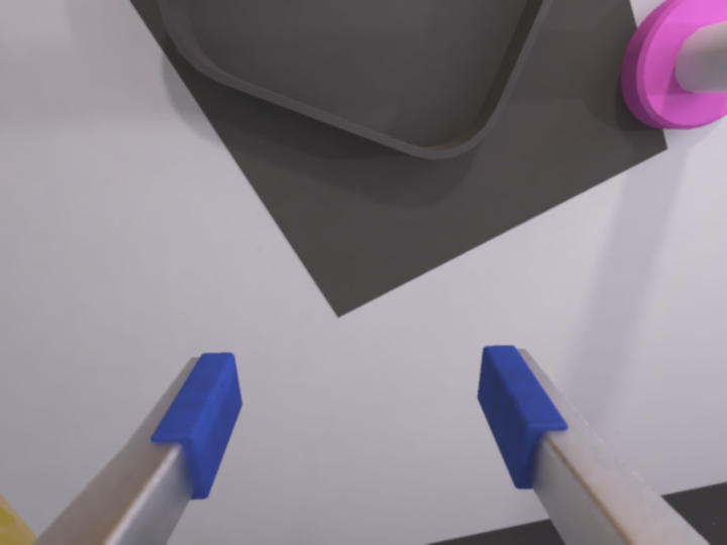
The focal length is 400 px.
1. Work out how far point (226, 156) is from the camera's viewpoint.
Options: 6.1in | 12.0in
12.0in
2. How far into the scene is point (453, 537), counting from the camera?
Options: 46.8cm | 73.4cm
46.8cm
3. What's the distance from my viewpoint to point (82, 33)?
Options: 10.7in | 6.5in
10.7in
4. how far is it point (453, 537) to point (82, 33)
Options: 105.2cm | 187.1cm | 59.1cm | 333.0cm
59.1cm
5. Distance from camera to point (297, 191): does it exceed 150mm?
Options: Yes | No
Yes
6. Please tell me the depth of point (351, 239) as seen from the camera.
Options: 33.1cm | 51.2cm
33.1cm
